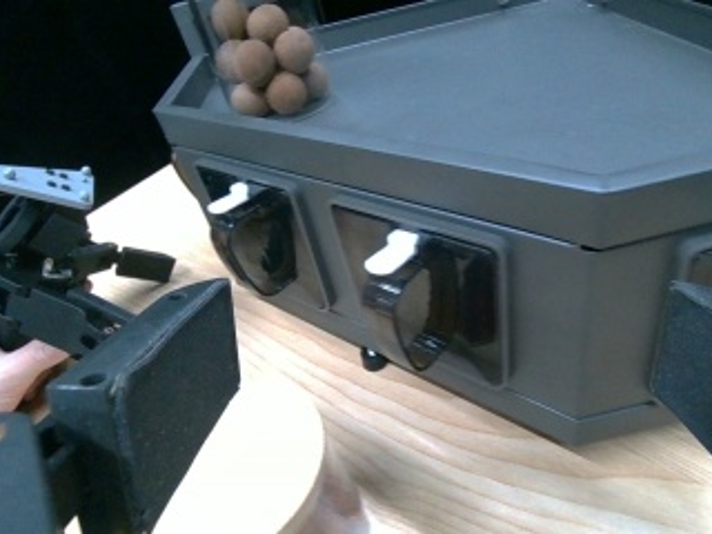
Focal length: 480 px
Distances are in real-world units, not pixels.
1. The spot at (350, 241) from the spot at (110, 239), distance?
370 mm
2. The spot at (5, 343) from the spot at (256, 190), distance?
199 mm
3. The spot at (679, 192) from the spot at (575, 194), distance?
29 mm
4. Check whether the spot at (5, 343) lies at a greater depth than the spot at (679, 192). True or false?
true
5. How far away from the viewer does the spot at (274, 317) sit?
354 mm
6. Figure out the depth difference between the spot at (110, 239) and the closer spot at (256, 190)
252 mm
